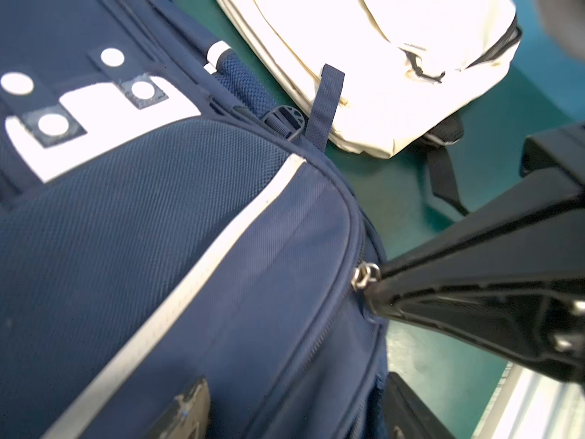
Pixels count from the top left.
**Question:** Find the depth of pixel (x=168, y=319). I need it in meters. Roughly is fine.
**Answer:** It's about 0.10 meters away.

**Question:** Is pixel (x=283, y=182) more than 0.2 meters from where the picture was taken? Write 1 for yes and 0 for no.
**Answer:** 0

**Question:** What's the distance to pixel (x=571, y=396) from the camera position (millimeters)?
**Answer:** The depth is 225 millimeters.

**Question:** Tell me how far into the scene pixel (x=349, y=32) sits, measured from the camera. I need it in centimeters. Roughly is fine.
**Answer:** 27 centimeters or so.

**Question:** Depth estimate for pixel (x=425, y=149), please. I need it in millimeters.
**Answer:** Depth: 265 millimeters.

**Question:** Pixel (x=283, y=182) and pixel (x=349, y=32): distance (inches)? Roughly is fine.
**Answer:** I get 9 inches.

